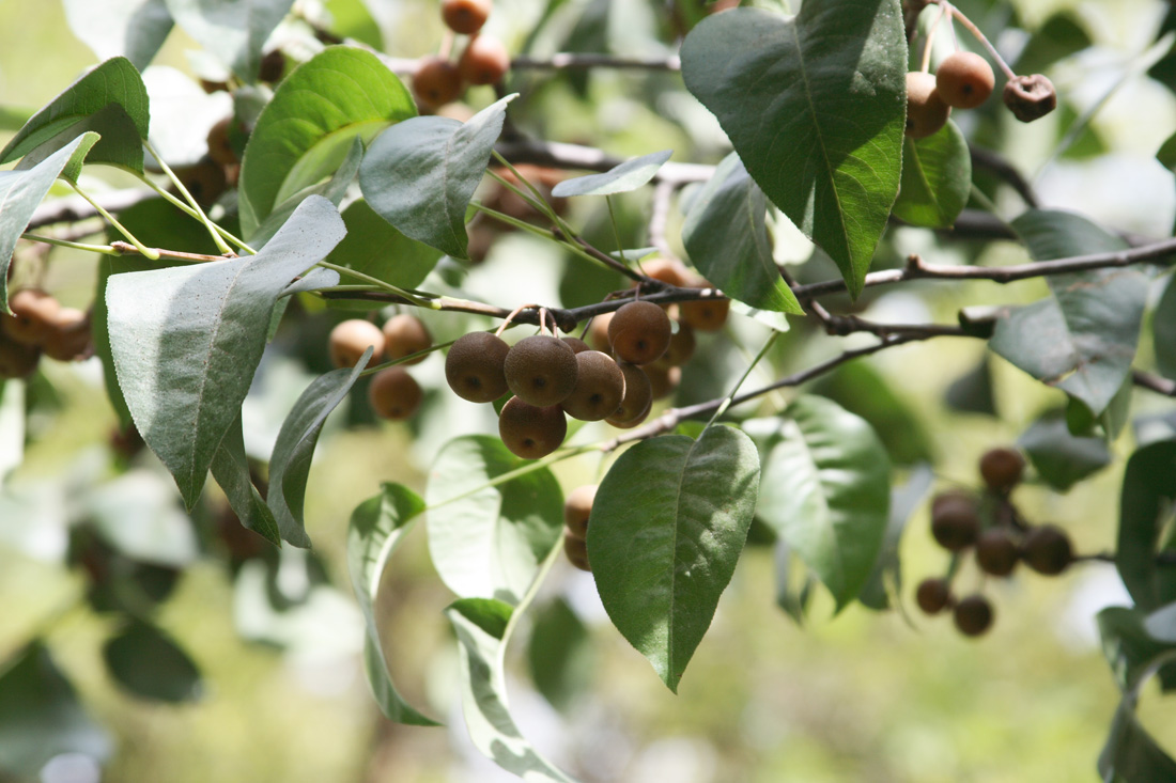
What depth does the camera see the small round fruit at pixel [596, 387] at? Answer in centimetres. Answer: 21.0 cm
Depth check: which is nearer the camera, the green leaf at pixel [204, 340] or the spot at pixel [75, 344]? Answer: the green leaf at pixel [204, 340]
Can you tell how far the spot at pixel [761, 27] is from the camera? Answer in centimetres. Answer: 20.5 cm
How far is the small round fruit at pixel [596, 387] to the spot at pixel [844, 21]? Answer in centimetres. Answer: 7.8 cm
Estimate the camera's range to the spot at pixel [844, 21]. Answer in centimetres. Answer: 19.6 cm
